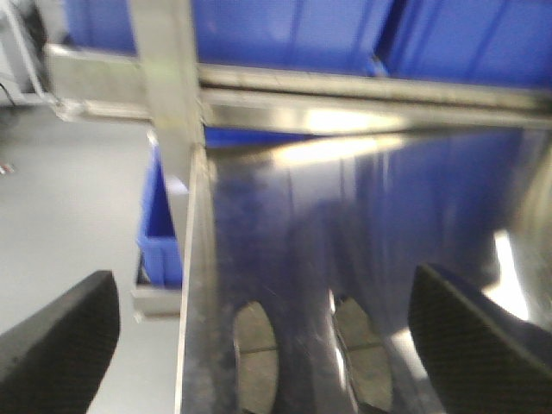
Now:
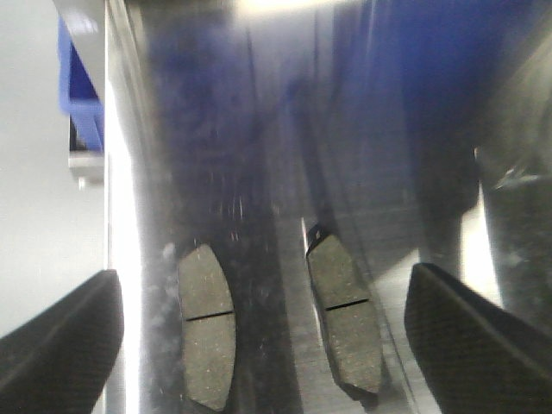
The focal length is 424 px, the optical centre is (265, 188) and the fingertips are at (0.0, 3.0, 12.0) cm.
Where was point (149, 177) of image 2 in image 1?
[216, 259]
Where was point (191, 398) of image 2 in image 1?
[243, 408]
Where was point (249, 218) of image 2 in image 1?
[289, 288]
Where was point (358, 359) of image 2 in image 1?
[373, 385]
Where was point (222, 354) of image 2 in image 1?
[267, 377]
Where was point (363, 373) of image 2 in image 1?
[377, 396]
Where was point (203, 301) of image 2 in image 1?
[254, 340]
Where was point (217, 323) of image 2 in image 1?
[264, 355]
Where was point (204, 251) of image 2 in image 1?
[256, 306]
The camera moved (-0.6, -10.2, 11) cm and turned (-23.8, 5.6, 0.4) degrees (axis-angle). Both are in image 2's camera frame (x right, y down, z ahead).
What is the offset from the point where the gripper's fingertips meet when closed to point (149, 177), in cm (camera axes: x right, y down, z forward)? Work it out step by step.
Match in image 1: (216, 259)
Lens distortion: small
Corrected for the turn = (216, 259) rotated by (23.8, -5.6, -0.4) degrees = (171, 80)
Shift in y = 80 - 177 = -97 px
Pixels from centre = 80 - 188 = -108 px
Depth = (focal length * move down - pixels from centre * move ahead) / shift = (424 * (-10.2) - (-108) * 11) / (-97) = (-4324.8 - (-1188)) / (-97) = -3136.8 / (-97) = 32.3 cm
Right of the camera = (x - centre x) * depth / focal length = (149 - 265) * 32.3 / 424 = -8.8 cm
Down from the camera = (y - centre y) * depth / focal length = (177 - 188) * 32.3 / 424 = -0.8 cm
Offset = (right, down, depth) - fingertips = (-8.8, -0.8, 32.3) - (0.0, 3.0, 12.0) = (-8.8, -3.8, 20.3) cm
If I closed now, would that point be between the fingertips? no
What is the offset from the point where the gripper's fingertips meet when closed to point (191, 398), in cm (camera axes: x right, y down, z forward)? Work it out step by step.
Match in image 1: (243, 408)
Lens distortion: small
Corrected for the turn = (243, 408) rotated by (23.8, -5.6, -0.4) degrees = (206, 216)
Shift in y = 216 - 398 = -182 px
Pixels from centre = 216 - 188 = 28 px
Depth = (focal length * move down - pixels from centre * move ahead) / shift = (424 * (-10.2) - 28 * 11) / (-182) = (-4324.8 - 308) / (-182) = -4632.8 / (-182) = 25.5 cm
Right of the camera = (x - centre x) * depth / focal length = (191 - 265) * 25.5 / 424 = -4.5 cm
Down from the camera = (y - centre y) * depth / focal length = (398 - 188) * 25.5 / 424 = 12.6 cm
Offset = (right, down, depth) - fingertips = (-4.5, 12.6, 25.5) - (0.0, 3.0, 12.0) = (-4.5, 9.6, 13.5) cm
If I closed now, would that point be between the fingertips? no
